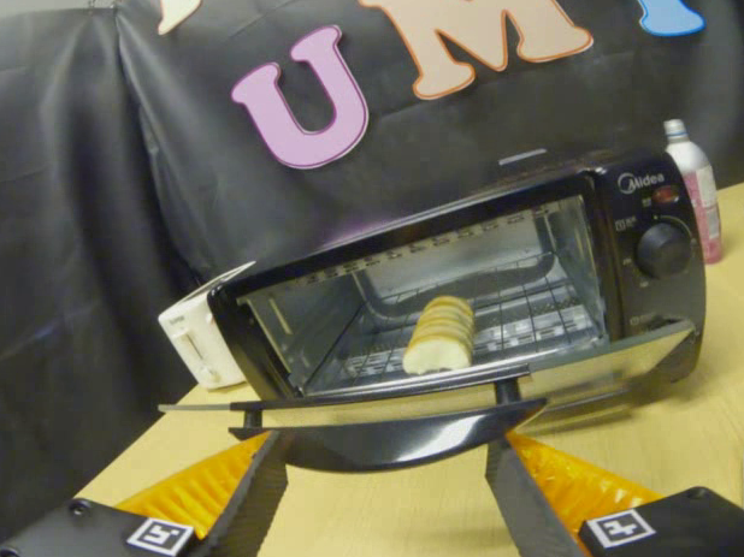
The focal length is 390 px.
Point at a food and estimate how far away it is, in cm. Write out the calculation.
Location: (440, 336)
Opposite edges: (412, 335), (473, 335)
Size in the image = 473 − 412 = 61 px
Physical size ≈ 4.6 cm
Distance from the camera = focal length × physical size ÷ size in the image = 390 × 4.6 ÷ 61 = 29.4 cm
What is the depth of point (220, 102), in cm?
75.9
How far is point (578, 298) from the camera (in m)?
0.33
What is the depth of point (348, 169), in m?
0.74
